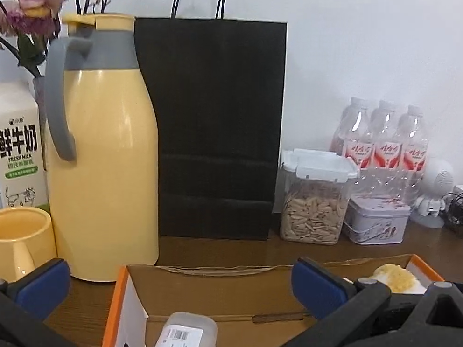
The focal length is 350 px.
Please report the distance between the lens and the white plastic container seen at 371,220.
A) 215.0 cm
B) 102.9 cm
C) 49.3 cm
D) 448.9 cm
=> C)
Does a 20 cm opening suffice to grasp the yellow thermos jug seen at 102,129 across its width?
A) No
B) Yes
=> B)
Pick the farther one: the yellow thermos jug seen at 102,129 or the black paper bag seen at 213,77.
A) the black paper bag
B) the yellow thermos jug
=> A)
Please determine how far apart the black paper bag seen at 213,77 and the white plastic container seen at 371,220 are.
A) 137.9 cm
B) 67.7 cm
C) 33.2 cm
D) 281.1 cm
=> C)
